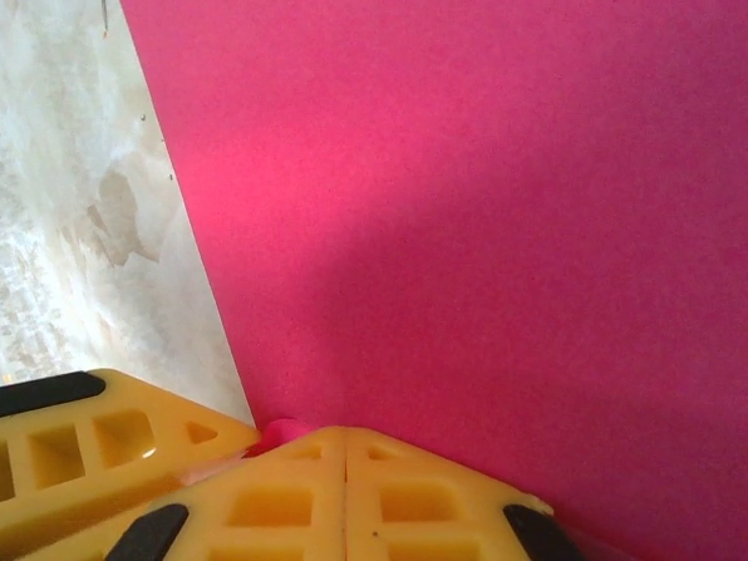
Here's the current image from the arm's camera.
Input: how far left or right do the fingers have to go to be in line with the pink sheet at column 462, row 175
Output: For the pink sheet: 1.3 centimeters to the right.
